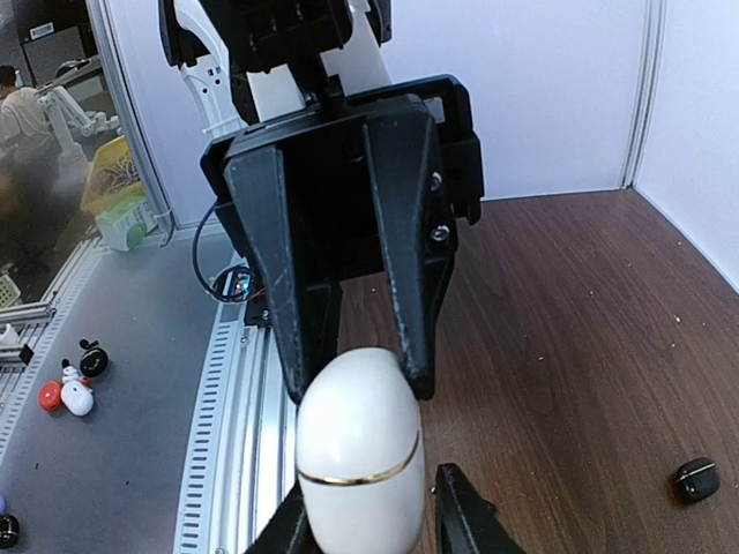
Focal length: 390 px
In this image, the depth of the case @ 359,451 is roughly 66 mm.
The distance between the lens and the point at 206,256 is 654 mm.
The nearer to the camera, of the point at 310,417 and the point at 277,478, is the point at 310,417.
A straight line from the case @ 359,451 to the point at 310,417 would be 12 mm long.
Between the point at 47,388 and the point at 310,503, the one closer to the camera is the point at 310,503.
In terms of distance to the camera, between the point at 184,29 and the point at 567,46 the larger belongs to the point at 567,46.
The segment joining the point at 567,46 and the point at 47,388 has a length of 1028 mm.
